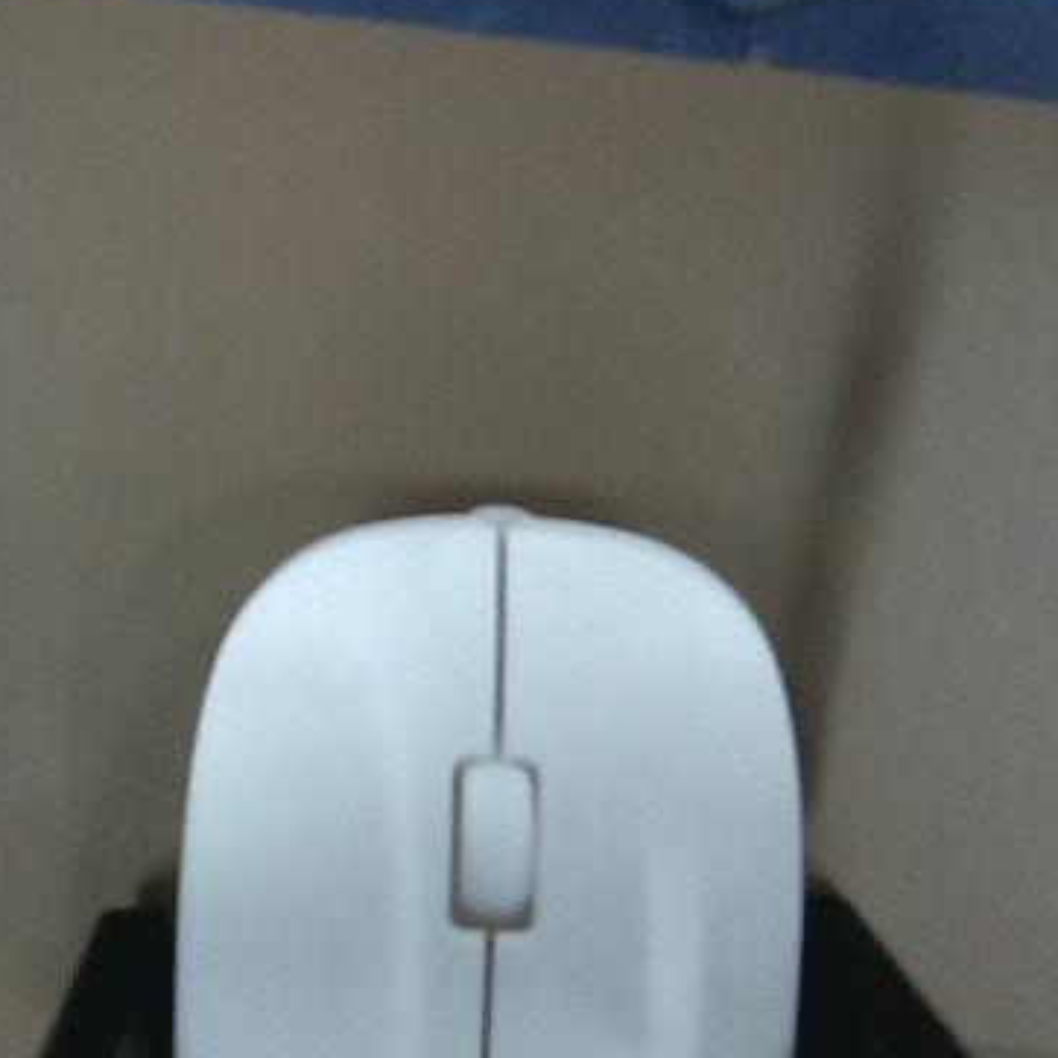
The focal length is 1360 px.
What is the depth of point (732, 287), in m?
0.130
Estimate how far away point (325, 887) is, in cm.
12.8
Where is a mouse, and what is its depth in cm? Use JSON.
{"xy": [492, 866], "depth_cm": 12.7}
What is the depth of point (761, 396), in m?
0.133
